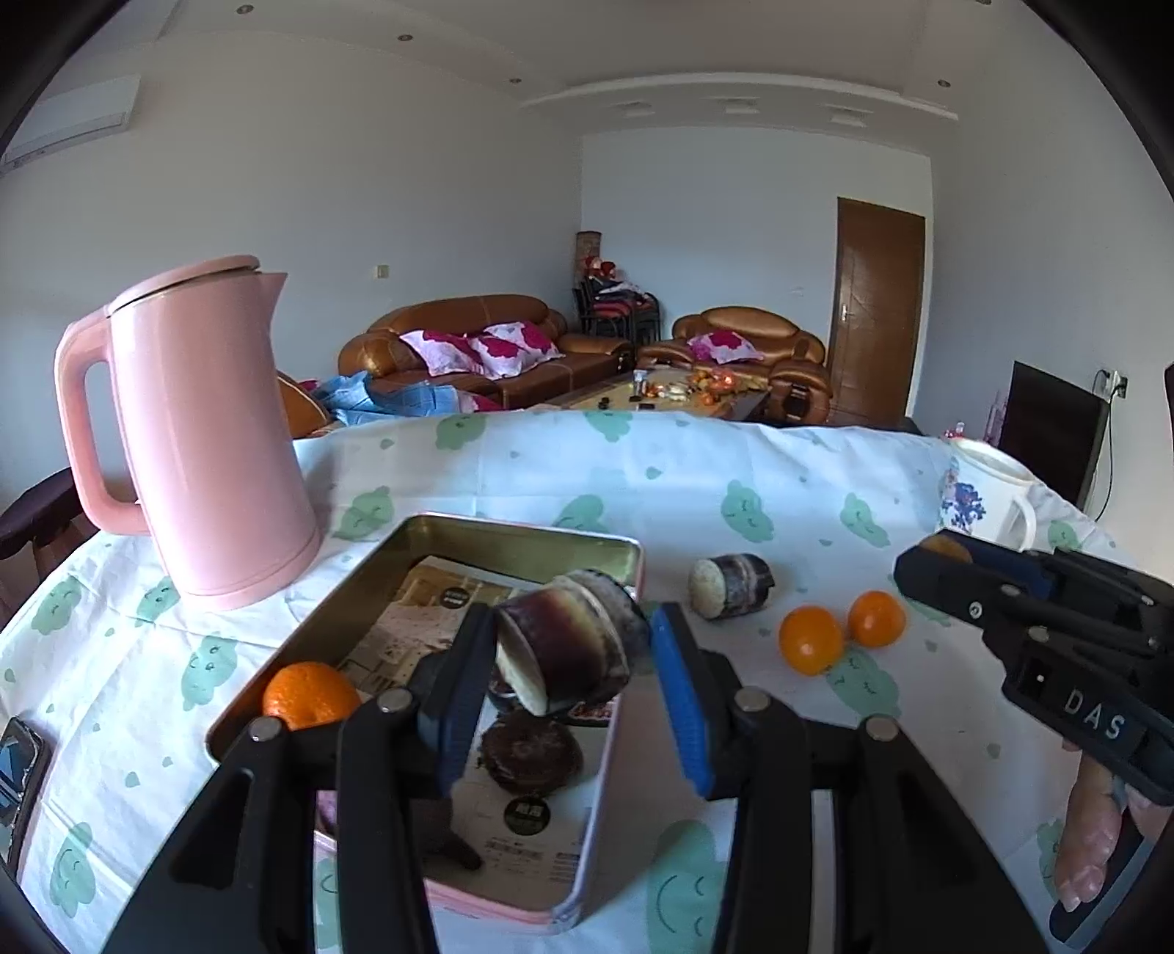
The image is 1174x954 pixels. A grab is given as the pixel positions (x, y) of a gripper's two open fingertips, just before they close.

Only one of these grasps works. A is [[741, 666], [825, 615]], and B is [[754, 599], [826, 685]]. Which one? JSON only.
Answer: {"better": "A", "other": "blocked"}

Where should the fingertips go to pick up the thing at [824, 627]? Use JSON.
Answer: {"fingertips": [[759, 638], [850, 671]]}

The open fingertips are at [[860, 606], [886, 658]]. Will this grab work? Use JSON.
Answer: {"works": true}

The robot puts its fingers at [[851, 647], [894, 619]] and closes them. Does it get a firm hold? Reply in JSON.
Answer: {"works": true}

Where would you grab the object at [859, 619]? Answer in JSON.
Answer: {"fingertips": [[831, 598], [915, 666]]}

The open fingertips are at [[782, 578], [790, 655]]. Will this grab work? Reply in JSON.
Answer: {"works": false, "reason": "slips"}

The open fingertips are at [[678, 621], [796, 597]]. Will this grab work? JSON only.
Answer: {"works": true}

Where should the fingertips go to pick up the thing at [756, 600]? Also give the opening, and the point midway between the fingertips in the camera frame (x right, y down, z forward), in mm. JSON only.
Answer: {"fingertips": [[679, 572], [776, 620]], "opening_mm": 72, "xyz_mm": [95, 59, 264]}

